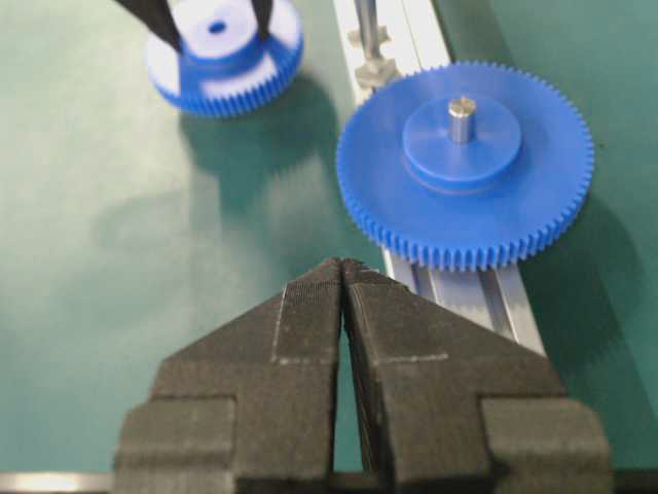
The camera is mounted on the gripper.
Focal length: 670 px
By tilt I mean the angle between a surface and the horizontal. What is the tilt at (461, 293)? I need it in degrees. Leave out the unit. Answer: 3
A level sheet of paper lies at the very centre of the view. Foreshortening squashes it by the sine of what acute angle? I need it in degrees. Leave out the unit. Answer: 56
